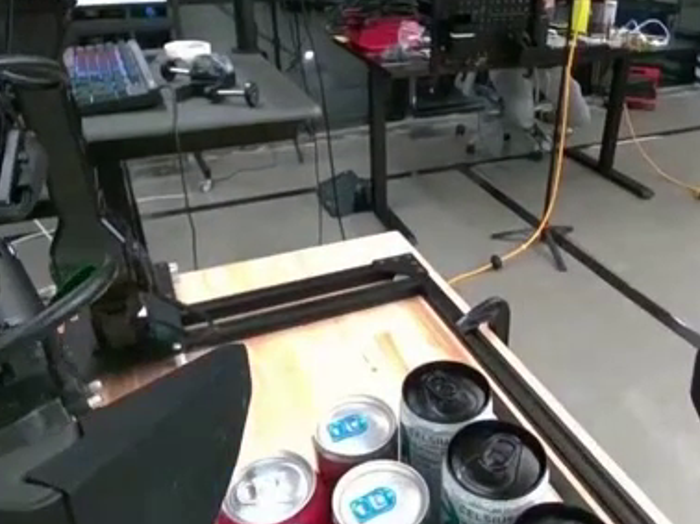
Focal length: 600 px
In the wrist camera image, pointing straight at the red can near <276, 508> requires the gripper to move down.
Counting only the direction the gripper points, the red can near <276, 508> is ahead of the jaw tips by 162 millimetres.
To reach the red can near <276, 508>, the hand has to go left.
